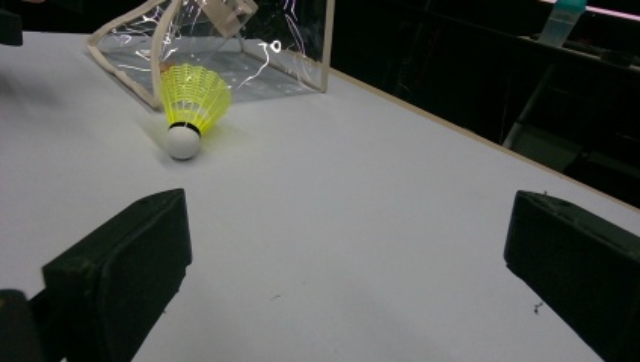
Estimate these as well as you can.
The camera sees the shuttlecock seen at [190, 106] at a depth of 28 cm.
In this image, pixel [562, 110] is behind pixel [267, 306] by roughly 99 cm.
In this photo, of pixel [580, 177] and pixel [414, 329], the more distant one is pixel [580, 177].
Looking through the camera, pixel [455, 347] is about 17 cm away.
